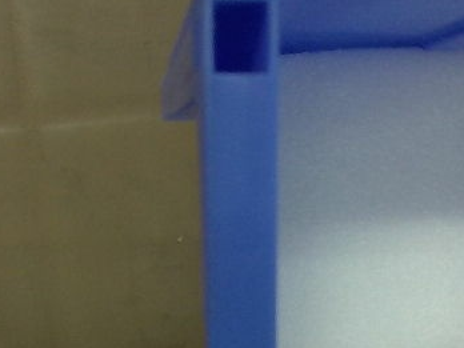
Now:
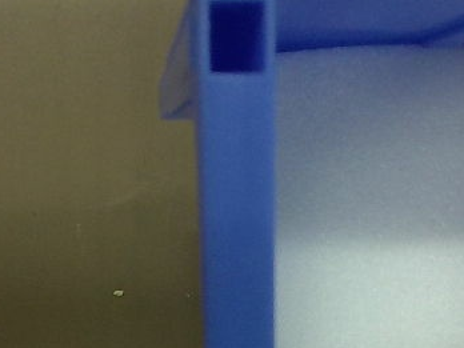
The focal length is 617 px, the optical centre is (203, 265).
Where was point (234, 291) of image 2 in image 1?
moved
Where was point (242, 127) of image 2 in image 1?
moved
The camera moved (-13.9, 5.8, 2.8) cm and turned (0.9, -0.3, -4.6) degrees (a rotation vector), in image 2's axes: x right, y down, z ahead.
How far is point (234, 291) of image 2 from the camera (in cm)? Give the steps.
In image 1: it moved, so can't triangulate
Depth by eye ~ 10.1 cm
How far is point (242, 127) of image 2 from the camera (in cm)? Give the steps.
In image 1: it moved, so can't triangulate
Depth by eye ~ 9.6 cm
